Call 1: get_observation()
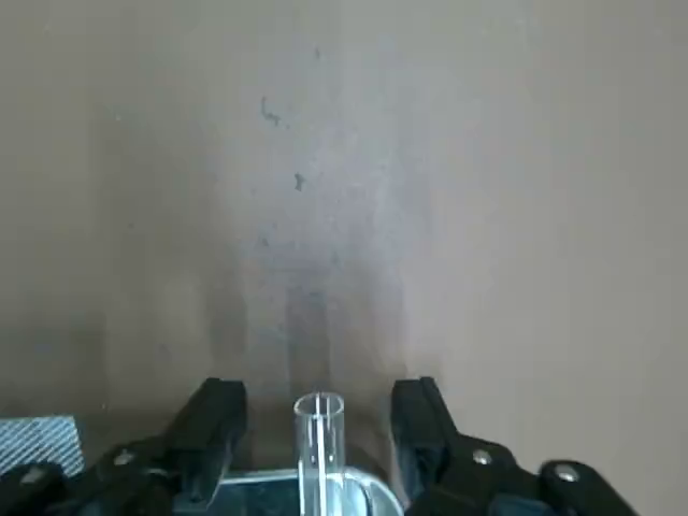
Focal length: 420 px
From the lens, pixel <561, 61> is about 8.0 inches away.
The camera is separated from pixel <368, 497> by 7.0 inches.
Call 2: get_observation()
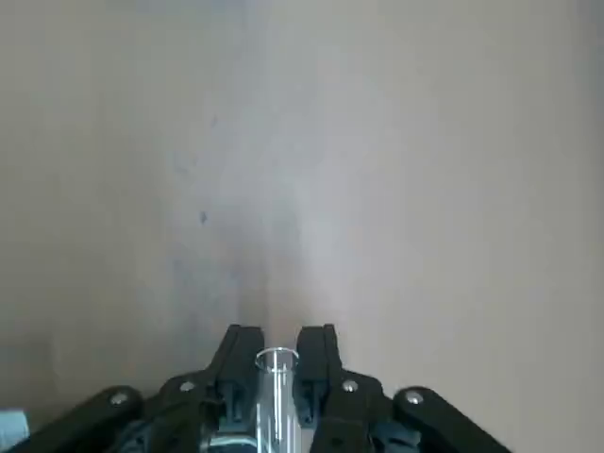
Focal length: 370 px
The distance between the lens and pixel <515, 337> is 9.4 inches.
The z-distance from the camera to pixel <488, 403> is 9.2 inches.
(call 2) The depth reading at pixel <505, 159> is 9.9 inches.
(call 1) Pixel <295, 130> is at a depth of 7.6 inches.
